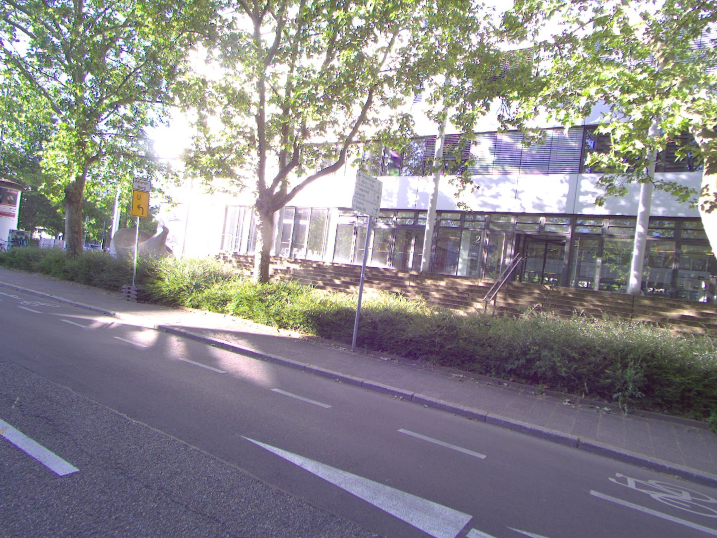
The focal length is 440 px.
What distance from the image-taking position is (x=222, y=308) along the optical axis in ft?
38.6

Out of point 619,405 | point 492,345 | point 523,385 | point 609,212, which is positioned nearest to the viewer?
point 619,405

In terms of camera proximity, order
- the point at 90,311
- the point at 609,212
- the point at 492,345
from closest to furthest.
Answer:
the point at 492,345 → the point at 90,311 → the point at 609,212

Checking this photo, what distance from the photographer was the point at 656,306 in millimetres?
13771

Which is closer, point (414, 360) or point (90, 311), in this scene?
point (414, 360)

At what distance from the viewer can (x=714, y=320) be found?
12.5 m

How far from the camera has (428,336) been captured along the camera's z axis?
8.75 meters

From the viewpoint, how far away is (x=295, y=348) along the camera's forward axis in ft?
29.3

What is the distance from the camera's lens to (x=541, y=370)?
7486mm

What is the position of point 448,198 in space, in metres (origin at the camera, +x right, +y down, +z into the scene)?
(4.50, -3.38, 22.24)

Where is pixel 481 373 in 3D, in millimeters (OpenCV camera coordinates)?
(2276, 1848, 8107)

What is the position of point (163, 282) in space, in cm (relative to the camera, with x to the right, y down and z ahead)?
(-577, 38, 1306)

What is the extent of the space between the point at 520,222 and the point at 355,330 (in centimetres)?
1643

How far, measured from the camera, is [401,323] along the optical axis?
970 cm

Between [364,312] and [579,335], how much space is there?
174 inches

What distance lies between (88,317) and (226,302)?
3126mm

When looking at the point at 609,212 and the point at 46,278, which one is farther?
the point at 609,212

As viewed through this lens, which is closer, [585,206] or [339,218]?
[585,206]

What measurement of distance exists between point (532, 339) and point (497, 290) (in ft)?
22.5

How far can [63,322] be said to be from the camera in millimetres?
8893

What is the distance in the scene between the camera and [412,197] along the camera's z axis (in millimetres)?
23267

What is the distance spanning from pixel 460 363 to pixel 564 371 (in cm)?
187

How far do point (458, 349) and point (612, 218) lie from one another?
13996 millimetres
